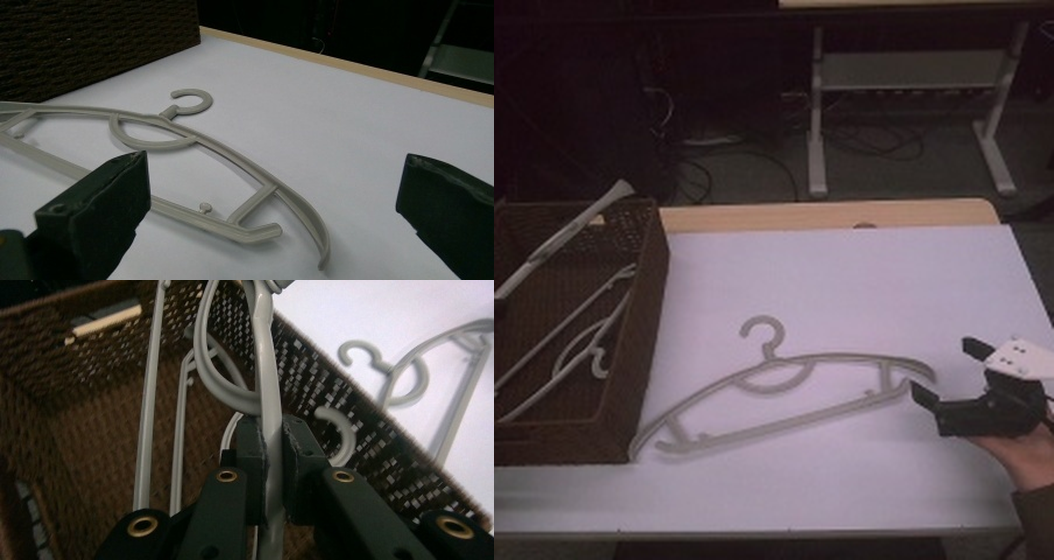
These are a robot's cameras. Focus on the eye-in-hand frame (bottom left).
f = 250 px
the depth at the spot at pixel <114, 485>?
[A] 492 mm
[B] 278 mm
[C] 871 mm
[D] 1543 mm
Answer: B
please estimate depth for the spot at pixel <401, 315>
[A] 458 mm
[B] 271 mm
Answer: A
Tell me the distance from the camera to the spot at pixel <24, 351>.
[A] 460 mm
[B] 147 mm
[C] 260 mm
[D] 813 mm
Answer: C
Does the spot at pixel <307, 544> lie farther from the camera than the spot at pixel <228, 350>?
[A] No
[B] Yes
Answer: A
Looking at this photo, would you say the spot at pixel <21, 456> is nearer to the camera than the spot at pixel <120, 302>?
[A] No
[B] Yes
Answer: B
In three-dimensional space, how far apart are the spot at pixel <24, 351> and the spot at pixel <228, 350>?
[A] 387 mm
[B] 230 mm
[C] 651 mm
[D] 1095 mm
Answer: B
